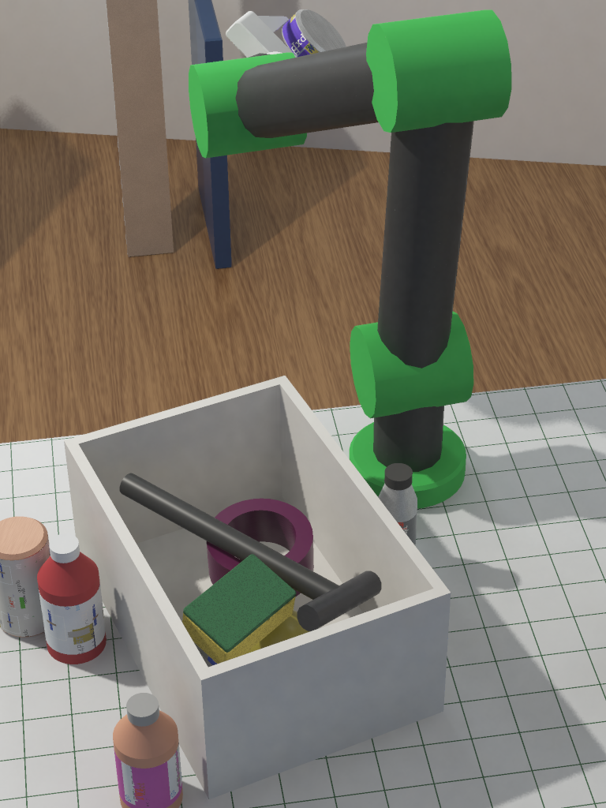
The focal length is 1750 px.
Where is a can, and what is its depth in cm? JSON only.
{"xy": [21, 575], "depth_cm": 181.7}
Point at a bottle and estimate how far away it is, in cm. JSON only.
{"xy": [71, 603], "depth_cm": 179.1}
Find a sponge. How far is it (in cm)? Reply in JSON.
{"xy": [238, 610], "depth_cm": 170.7}
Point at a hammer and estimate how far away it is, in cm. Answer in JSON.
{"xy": [244, 546], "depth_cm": 177.6}
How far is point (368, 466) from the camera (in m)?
2.038
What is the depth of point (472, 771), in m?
1.730
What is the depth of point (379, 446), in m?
2.031
